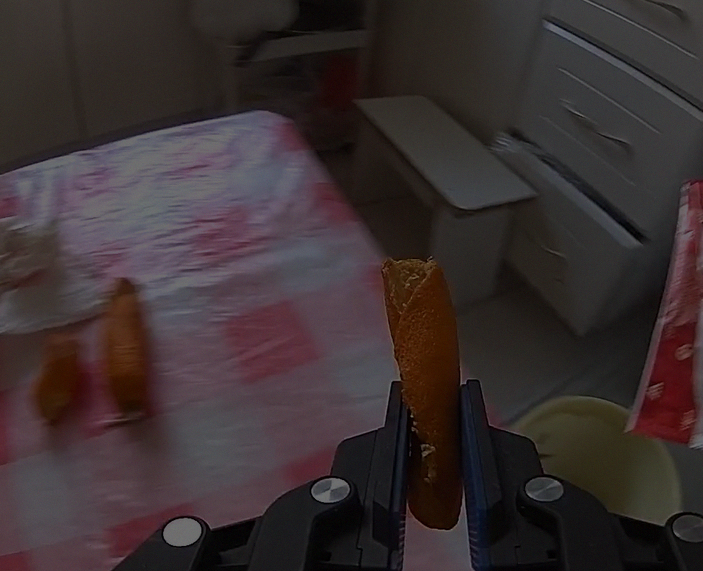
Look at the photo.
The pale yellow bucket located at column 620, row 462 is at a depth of 48.7 centimetres.
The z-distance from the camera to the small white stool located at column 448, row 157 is 79.9 centimetres.
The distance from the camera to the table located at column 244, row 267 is 35.3 centimetres.
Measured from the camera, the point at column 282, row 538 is 6.8 centimetres away.
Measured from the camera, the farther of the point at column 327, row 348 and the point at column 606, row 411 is the point at column 606, row 411.
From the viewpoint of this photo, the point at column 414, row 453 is 10.3 centimetres away.
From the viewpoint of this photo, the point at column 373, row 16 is 100.6 centimetres away.
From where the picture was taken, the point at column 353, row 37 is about 100.6 centimetres away.
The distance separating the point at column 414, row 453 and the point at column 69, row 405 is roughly 25.2 centimetres.
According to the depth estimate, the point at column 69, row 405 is 26.0 centimetres from the camera.
